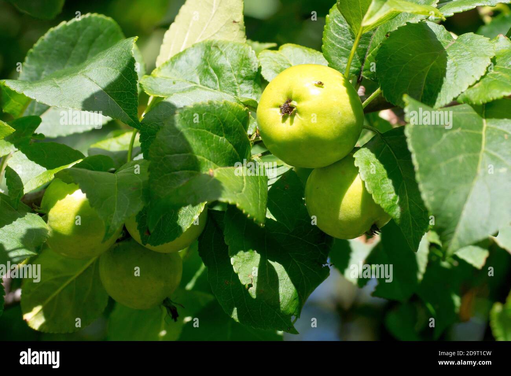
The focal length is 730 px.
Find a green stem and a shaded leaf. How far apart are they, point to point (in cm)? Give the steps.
Green stem: pixel (352, 53), depth ≈ 42.7 cm
Shaded leaf: pixel (393, 182), depth ≈ 40.0 cm
Offset across the image ≈ 7.8 cm
Depth offset = 42.7 − 40.0 = 2.7 cm
Total distance = √(offset across the image² + depth offset²) = √(7.8² + 2.7²) = 8.3 cm
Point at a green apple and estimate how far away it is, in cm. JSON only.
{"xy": [310, 116], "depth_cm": 39.4}
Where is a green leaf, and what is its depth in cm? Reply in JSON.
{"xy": [266, 260], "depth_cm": 43.4}
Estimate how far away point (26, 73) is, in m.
0.575
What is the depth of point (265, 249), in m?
0.437
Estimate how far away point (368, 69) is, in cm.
44.7
